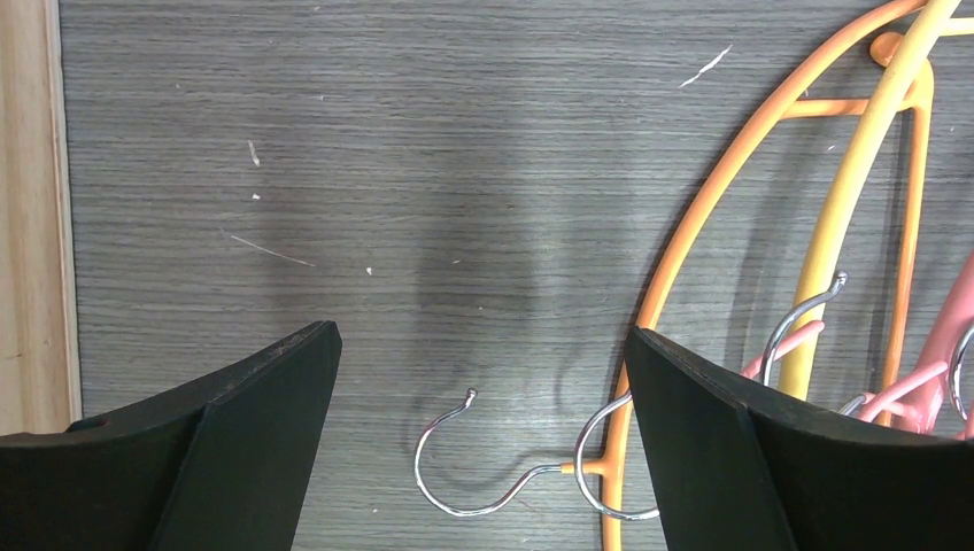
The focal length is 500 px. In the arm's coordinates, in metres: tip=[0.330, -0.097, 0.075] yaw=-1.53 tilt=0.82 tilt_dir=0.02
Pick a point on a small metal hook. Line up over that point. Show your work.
Small metal hook: at (955, 367)
Spot straight below the gripper: (478, 313)
Gap right in the image ~ 0.169 m
Gap up in the image ~ -0.016 m
Image right, in the arm's axes = (cos(yaw), sin(yaw)) = (cos(-1.53), sin(-1.53)) = (0.041, -0.999)
Image up, in the arm's axes = (-sin(yaw), cos(yaw)) = (0.999, 0.041)
Move = gap right * image right + gap up * image up = 0.169 * (0.041, -0.999) + (-0.016) * (0.999, 0.041) = (-0.009, -0.169) m
Goal = tip + move = (0.330, -0.097) + (-0.009, -0.169) = (0.321, -0.266) m
Distance to move = sqrt((-0.009)**2 + (-0.169)**2) = 0.169 m
Lined up before the move (within 0.02 m)? 0.169 >= 0.02, so no
